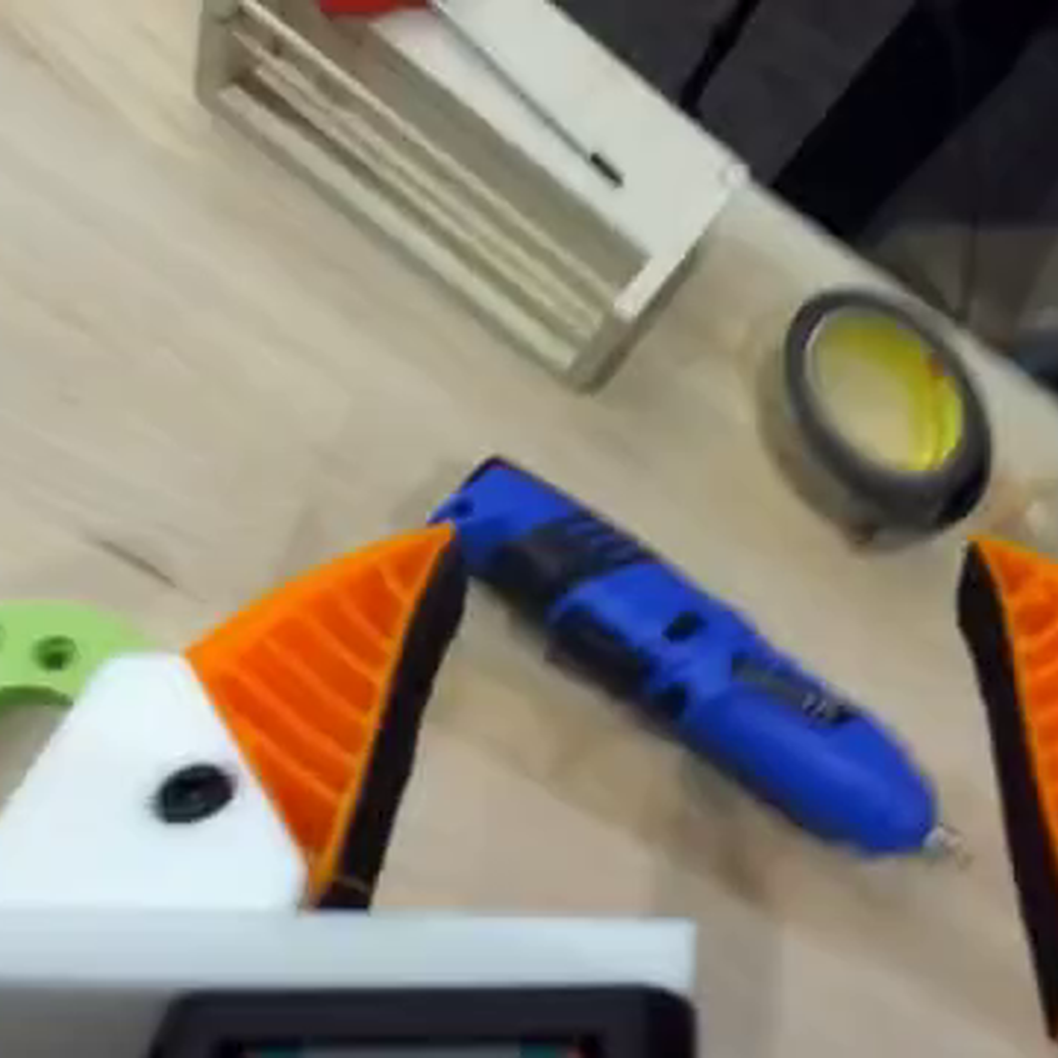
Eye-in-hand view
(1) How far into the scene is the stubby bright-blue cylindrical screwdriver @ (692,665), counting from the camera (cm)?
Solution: 35.5 cm
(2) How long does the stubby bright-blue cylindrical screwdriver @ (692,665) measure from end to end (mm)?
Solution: 206 mm
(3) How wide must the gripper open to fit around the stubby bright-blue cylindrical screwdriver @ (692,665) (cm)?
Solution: 4.7 cm
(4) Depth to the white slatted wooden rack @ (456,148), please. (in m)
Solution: 0.402 m
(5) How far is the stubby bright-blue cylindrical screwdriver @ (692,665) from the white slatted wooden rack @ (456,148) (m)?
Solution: 0.211 m
